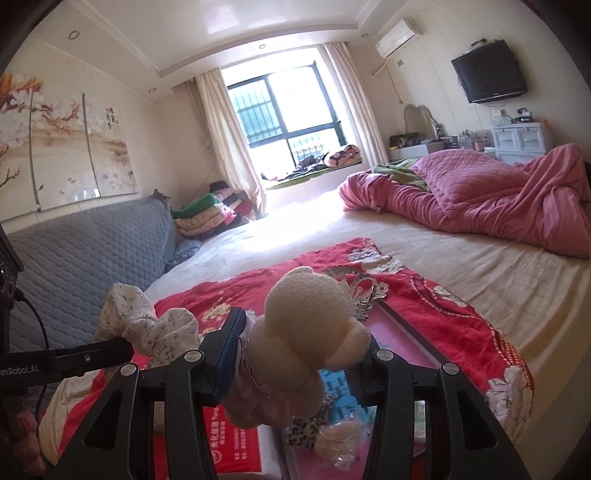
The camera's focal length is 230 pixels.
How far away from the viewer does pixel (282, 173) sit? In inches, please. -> 135.7 in.
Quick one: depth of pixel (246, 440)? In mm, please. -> 160 mm.
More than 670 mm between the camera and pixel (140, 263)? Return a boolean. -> True
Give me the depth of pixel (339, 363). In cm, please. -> 7.4 cm.
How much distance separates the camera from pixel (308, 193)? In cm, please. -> 299.6 cm.
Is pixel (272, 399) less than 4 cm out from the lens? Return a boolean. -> False
